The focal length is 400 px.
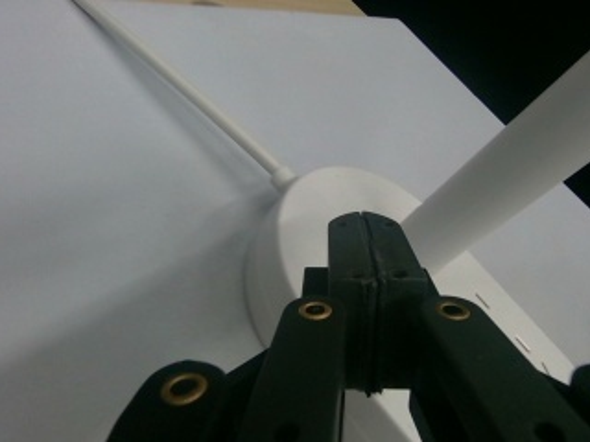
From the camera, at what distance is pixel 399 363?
0.076 metres

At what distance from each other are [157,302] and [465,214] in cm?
10.2

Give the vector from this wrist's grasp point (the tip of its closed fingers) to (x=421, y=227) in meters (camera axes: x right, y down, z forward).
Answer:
(0.024, -0.005, 0.018)

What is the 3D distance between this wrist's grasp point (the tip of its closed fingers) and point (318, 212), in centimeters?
4.0

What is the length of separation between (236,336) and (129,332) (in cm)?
3.4

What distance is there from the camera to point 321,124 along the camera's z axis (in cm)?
24.6

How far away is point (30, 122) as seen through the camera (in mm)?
151

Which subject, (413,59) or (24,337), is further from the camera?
(413,59)

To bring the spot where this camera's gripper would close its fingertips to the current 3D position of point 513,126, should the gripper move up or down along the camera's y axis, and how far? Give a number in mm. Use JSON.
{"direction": "up", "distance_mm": 34}

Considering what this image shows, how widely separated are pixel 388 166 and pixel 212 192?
12.8cm

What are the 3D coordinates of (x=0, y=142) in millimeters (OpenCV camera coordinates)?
(-98, -26, 141)

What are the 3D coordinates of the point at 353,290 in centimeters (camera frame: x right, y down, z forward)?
(1.1, 1.3, 7.5)

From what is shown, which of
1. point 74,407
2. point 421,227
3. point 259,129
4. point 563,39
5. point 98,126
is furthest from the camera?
point 563,39

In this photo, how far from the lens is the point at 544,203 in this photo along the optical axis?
349mm

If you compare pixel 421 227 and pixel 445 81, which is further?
pixel 445 81

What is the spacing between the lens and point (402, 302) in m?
0.074

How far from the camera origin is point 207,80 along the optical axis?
0.712ft

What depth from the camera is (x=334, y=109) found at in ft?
0.867

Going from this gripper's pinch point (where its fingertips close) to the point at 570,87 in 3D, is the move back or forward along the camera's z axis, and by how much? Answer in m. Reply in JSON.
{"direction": "back", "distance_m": 0.020}

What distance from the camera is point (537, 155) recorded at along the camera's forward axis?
10.1 cm

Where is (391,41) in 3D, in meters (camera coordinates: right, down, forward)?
(0.099, -0.184, 0.401)

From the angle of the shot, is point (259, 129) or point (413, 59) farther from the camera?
point (413, 59)

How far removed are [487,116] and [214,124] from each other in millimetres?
333

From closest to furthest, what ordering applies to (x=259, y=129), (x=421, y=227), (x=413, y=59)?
1. (x=421, y=227)
2. (x=259, y=129)
3. (x=413, y=59)

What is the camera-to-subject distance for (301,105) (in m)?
0.247

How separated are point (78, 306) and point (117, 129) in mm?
78
